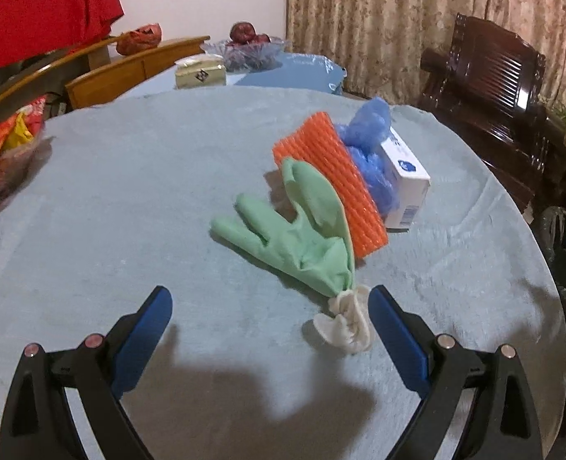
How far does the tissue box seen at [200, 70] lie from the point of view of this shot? The depth is 47.0 centimeters.
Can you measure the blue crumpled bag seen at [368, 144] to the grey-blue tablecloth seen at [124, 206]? My estimate is 25.4 centimeters.
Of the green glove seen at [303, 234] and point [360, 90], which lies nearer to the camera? Looks like the green glove seen at [303, 234].
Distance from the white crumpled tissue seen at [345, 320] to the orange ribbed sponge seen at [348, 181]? Close to 10.4 centimeters.
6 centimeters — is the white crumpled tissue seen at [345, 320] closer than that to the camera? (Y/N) N
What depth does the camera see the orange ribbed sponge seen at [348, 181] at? Depth: 19.2 centimeters.
